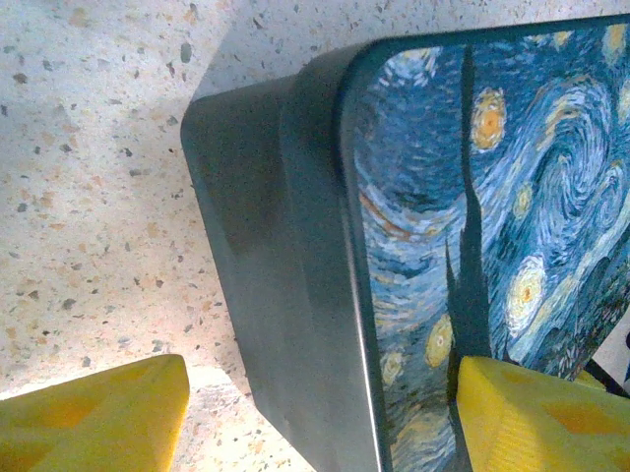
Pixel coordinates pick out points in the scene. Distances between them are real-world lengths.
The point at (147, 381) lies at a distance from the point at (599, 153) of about 139 mm.
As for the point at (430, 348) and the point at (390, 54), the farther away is the point at (430, 348).
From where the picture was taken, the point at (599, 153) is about 117 mm away.
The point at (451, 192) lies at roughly 73 mm from the camera.
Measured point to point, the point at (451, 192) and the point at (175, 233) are 82 mm apart.
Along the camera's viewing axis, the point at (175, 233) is 118 mm out.
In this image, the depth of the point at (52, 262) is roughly 99 mm.
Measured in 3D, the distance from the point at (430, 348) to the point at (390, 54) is 57 mm.
